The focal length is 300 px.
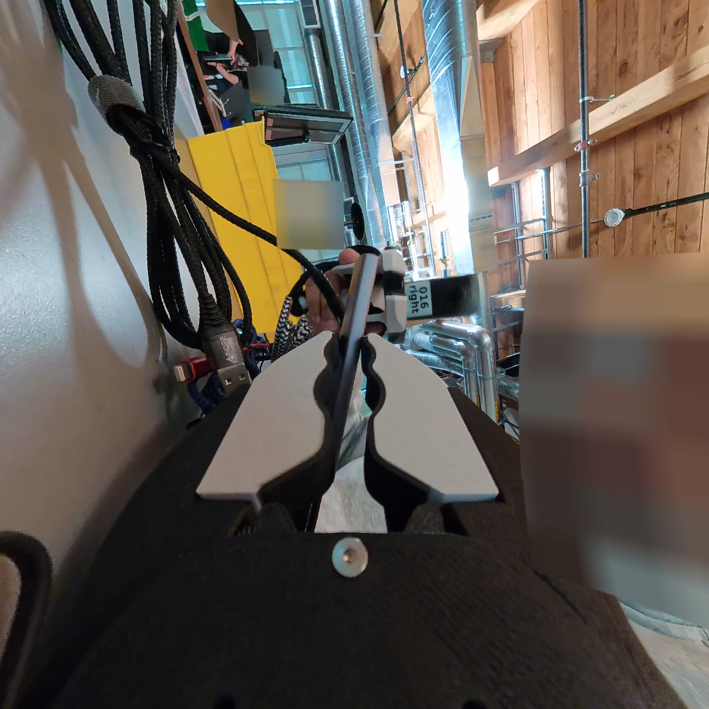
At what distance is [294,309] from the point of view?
300mm

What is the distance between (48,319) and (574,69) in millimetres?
3635

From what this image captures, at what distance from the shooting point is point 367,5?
3925 mm

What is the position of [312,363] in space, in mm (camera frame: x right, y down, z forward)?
(-15, 3, 103)

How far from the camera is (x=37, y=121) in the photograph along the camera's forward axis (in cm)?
9.3

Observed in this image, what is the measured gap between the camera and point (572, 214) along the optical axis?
103.87 inches

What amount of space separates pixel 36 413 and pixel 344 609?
0.075 meters

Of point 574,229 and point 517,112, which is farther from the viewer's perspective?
point 517,112

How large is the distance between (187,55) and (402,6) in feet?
10.944

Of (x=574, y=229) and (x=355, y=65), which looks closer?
(x=574, y=229)

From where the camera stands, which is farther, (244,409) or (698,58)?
(698,58)

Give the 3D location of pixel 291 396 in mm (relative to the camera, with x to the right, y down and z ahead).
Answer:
(-19, 13, 89)

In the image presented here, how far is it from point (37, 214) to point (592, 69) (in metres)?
3.494

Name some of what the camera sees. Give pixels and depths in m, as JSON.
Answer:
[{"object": "yellow bin", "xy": [237, 199], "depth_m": 0.407}, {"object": "table", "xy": [57, 307], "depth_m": 0.079}]

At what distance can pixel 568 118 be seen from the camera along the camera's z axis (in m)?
2.459

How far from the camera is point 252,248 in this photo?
0.425m

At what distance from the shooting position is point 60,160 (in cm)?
9.9

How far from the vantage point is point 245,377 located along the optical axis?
0.129m
